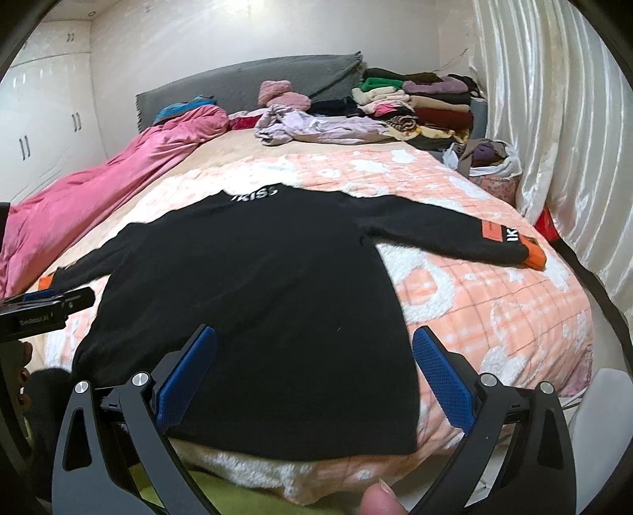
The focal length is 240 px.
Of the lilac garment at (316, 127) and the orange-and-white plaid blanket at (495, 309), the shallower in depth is the orange-and-white plaid blanket.
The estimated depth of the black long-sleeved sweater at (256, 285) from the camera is 27.4 cm.
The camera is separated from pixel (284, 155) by 75.6 cm.
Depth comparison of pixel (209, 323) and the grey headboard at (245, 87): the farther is the grey headboard at (245, 87).
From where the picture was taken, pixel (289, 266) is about 30.1 cm away.
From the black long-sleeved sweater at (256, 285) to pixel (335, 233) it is 14.0 cm.
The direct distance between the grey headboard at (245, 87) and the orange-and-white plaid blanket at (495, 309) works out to 225.5 cm.
